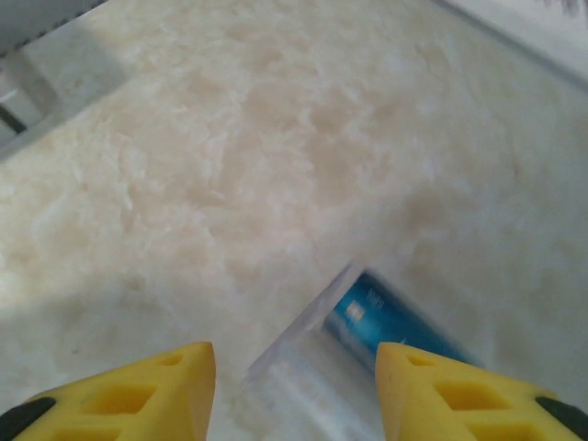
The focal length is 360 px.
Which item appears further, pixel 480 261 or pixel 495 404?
pixel 480 261

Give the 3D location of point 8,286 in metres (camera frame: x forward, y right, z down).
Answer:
(0.316, -0.252, 0.055)

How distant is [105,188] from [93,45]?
0.707ft

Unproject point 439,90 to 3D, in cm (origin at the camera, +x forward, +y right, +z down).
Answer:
(37.5, 15.2, -14.0)

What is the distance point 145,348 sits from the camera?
287 millimetres

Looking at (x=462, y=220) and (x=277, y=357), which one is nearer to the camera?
(x=277, y=357)

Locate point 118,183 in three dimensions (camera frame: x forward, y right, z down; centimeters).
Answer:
(35.3, -17.2, -4.0)

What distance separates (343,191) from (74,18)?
1.411 ft

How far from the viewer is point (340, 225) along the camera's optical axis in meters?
0.319

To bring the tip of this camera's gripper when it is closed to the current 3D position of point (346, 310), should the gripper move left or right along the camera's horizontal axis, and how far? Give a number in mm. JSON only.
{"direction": "right", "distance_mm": 34}

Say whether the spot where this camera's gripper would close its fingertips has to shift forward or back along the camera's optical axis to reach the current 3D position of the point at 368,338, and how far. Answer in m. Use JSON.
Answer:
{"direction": "forward", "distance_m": 0.138}

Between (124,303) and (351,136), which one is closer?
(124,303)

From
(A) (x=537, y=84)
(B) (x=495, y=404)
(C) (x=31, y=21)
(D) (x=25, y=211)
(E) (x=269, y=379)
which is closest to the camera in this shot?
(B) (x=495, y=404)

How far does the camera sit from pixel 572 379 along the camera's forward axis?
10.12 inches

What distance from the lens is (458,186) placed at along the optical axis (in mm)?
327

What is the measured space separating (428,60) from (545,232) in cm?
21.8

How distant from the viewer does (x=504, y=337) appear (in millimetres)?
272

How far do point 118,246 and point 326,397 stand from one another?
0.220 meters

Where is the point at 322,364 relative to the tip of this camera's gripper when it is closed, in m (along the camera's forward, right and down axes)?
(0.179, 0.020, 0.070)

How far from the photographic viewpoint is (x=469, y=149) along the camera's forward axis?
342mm

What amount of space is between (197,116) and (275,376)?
26.9cm

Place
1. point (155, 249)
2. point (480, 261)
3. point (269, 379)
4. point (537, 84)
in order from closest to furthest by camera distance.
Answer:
point (269, 379) < point (480, 261) < point (155, 249) < point (537, 84)

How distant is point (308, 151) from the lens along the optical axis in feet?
1.160

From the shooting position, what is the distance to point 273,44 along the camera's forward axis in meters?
0.420

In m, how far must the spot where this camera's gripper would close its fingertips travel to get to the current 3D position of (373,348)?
0.152

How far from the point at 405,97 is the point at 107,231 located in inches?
12.69

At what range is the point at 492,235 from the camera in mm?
306
